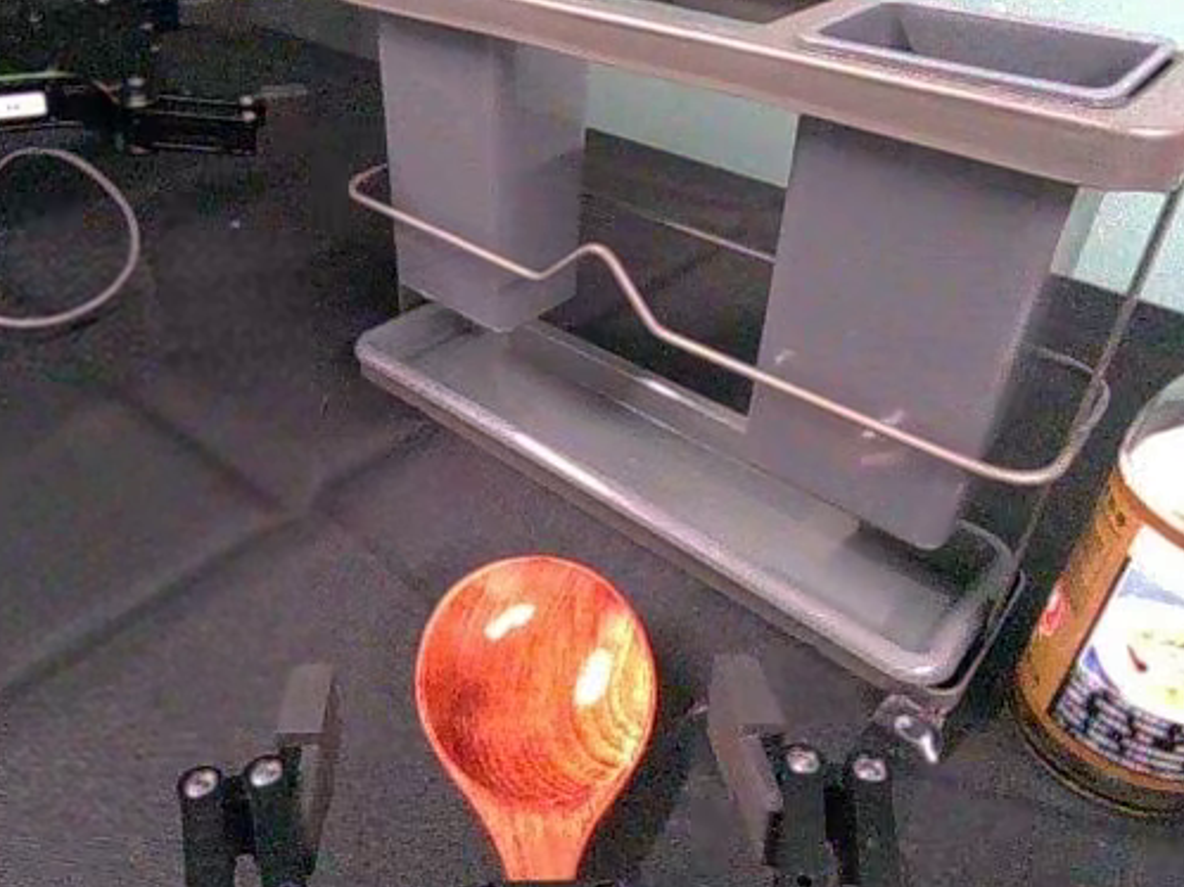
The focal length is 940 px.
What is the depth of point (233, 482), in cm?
33.0
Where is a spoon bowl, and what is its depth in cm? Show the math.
Pixel: (535, 665)
Edges: (474, 575), (606, 808)
Apparent size = √((606 − 474)² + (808 − 575)²) = 268 px
Real size ≈ 6.6 cm
Distance = focal length × real size / apparent size = 940 × 6.6 / 268 = 23.1 cm
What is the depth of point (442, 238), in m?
0.313
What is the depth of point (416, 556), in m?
0.301
